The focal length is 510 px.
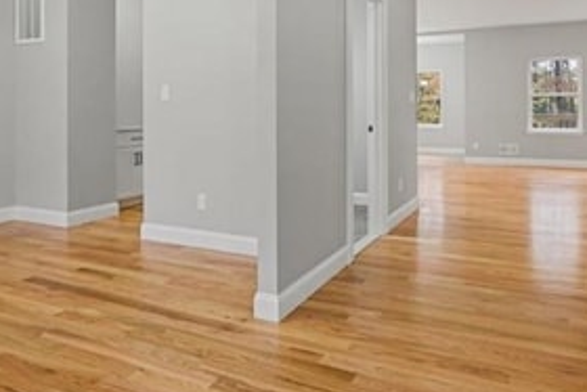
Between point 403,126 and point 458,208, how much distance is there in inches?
50.4

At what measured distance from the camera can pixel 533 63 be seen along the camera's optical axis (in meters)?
9.22

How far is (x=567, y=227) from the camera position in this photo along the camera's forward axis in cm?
470

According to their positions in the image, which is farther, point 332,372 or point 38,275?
point 38,275

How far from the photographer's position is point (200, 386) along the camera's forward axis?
88.4 inches

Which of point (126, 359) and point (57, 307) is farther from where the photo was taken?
point (57, 307)

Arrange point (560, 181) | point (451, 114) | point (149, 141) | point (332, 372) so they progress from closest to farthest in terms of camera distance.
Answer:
point (332, 372) < point (149, 141) < point (560, 181) < point (451, 114)

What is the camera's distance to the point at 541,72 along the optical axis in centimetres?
920

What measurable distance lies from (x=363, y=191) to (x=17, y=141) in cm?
374

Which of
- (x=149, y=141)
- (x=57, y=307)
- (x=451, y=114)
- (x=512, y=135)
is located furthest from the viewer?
(x=451, y=114)

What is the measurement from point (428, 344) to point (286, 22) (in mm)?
1793

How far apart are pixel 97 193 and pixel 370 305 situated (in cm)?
345

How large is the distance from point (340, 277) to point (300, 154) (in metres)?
1.00

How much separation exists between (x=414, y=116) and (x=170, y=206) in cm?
272

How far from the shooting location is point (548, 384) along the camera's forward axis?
2134 mm

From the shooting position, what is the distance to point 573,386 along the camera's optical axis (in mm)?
2110

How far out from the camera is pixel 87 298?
3.25 metres

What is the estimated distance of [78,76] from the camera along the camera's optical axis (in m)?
5.01

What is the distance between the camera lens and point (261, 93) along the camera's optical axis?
2.71 meters

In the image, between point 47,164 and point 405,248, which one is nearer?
point 405,248

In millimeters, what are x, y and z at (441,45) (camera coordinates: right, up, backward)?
(3519, 3601, -11276)

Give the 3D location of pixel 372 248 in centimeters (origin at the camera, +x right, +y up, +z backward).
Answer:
(66, -38, -421)

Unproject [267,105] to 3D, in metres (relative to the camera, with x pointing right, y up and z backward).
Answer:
(-0.13, 0.50, -2.69)
